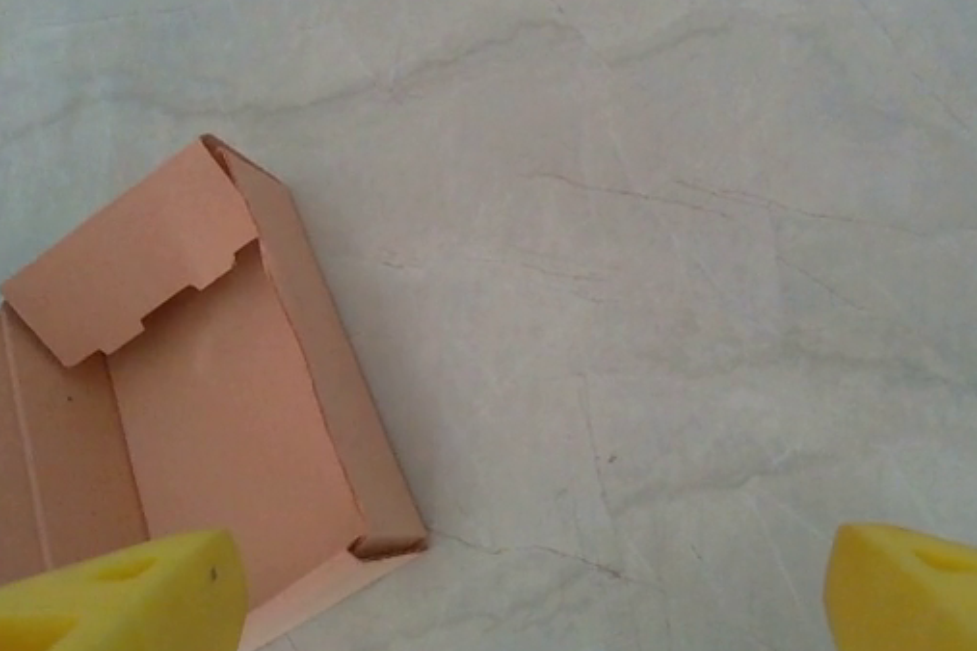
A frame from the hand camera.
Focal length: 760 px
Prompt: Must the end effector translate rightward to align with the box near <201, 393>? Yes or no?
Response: No

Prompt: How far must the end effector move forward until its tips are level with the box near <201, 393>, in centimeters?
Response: 16.6 centimeters

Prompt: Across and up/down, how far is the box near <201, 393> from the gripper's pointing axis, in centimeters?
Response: Left: 12.2 centimeters, down: 8.9 centimeters

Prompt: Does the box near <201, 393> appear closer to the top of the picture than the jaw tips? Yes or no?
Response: Yes

